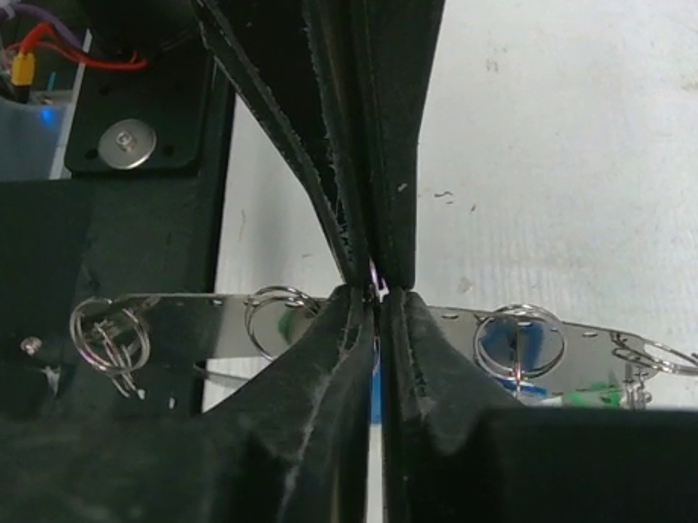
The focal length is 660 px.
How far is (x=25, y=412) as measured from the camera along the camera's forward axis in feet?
0.976

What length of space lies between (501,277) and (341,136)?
191mm

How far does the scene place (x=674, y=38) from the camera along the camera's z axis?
34.0 cm

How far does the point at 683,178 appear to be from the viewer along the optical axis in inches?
12.14

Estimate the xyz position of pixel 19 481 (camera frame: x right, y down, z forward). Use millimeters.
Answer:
(-16, 11, 34)

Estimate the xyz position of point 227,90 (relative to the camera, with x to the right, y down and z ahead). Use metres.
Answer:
(-0.065, -0.092, 0.355)

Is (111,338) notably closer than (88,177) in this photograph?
Yes

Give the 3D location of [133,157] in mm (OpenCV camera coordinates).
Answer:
(-109, -53, 339)

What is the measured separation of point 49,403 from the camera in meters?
0.298

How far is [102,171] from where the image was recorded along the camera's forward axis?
0.339m

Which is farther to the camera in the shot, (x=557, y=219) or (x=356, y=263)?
(x=557, y=219)

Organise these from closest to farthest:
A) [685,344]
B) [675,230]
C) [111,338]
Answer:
[111,338], [685,344], [675,230]

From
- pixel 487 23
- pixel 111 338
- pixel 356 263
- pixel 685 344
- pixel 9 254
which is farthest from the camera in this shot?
pixel 487 23

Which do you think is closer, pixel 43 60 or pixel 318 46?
pixel 318 46

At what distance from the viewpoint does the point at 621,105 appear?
1.076ft

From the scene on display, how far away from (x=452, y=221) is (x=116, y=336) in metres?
0.176

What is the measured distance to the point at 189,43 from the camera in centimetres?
36.3

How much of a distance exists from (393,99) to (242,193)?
0.221m

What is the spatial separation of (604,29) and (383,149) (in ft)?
0.918

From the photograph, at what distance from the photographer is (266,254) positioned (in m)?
0.318

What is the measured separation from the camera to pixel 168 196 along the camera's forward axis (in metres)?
0.334

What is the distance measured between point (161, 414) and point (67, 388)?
0.045 metres

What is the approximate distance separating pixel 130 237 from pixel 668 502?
32.0cm
